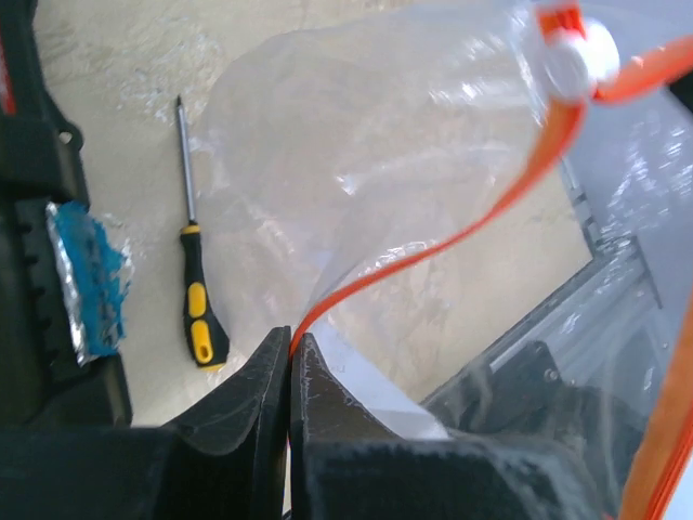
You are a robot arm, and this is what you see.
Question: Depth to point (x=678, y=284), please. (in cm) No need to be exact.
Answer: 56

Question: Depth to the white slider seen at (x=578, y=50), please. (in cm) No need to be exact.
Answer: 11

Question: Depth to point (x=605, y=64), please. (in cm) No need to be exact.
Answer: 11

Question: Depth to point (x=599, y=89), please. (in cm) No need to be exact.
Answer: 11

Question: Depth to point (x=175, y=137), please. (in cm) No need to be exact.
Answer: 34

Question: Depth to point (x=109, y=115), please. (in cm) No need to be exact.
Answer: 32

